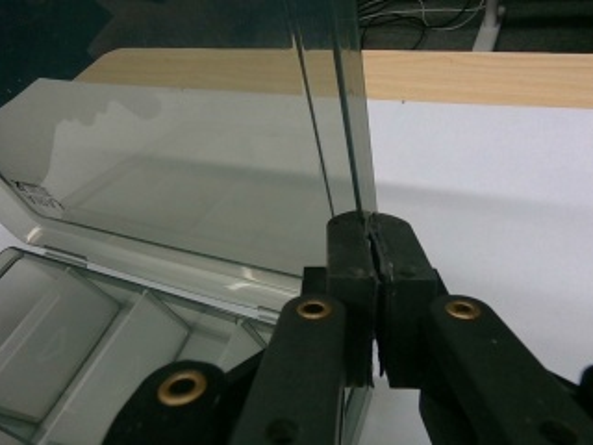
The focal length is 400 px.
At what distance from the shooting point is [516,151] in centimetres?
22.0

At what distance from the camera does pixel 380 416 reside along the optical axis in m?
0.157

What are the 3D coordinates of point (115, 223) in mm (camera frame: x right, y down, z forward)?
(-88, 0, 206)

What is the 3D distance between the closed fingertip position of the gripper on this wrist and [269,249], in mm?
58

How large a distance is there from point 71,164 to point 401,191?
16.3cm

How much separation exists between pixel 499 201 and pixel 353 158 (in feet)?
0.467

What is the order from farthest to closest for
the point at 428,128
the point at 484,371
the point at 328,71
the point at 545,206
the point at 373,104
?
1. the point at 373,104
2. the point at 428,128
3. the point at 545,206
4. the point at 328,71
5. the point at 484,371

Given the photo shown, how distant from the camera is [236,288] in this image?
0.565 ft

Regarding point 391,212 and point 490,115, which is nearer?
point 391,212

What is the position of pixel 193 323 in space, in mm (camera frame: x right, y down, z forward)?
(-48, 48, 196)

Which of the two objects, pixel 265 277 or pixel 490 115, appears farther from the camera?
pixel 490 115

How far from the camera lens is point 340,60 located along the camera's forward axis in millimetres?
80

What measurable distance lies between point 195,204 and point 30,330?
9.5cm

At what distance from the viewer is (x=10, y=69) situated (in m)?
0.152

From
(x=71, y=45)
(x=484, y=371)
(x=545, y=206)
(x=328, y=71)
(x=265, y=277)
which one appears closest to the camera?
(x=484, y=371)

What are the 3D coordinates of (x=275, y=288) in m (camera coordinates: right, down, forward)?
(-0.008, 0.027, 0.164)

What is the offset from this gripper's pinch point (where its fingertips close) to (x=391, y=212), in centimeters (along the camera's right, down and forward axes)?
(3.4, -1.2, 10.6)

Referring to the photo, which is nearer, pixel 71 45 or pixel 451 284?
pixel 71 45

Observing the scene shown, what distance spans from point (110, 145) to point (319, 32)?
0.113m

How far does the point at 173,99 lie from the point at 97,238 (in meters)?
0.127

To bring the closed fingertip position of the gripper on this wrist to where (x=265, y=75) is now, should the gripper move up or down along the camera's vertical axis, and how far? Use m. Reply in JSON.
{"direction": "up", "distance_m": 0.040}

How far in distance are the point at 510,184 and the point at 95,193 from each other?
208mm

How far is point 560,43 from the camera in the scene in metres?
1.259

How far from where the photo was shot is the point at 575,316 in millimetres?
158

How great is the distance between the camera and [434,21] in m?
1.528

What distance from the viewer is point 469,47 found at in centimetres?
137.2

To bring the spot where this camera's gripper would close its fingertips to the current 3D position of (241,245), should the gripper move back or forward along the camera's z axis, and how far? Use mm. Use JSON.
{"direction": "forward", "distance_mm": 58}
